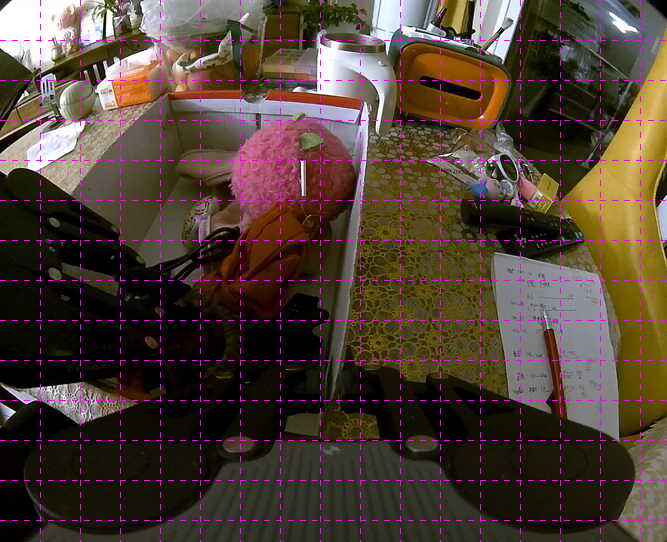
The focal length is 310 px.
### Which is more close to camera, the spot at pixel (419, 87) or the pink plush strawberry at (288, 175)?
The pink plush strawberry at (288, 175).

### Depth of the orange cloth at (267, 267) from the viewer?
About 195 millimeters.

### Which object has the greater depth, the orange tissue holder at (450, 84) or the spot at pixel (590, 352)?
The orange tissue holder at (450, 84).

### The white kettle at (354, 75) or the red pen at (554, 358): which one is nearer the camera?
The red pen.

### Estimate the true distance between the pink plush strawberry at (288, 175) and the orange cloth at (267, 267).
About 64 millimeters.

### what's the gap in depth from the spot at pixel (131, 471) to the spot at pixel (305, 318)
About 155 millimeters.

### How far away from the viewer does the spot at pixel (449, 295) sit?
About 281 millimeters.

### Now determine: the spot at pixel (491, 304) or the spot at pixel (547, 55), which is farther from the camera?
The spot at pixel (547, 55).

